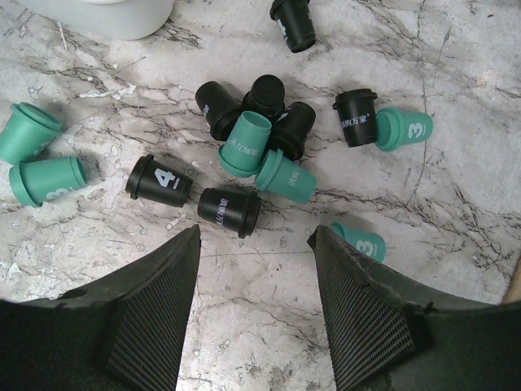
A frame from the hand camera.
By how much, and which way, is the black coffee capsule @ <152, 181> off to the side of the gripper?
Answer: 7.4 centimeters to the left.
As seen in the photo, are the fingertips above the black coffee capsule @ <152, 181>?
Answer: No.
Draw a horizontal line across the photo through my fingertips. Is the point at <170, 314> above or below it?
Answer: Below.
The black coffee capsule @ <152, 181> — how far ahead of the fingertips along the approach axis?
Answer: 7.5 centimeters.
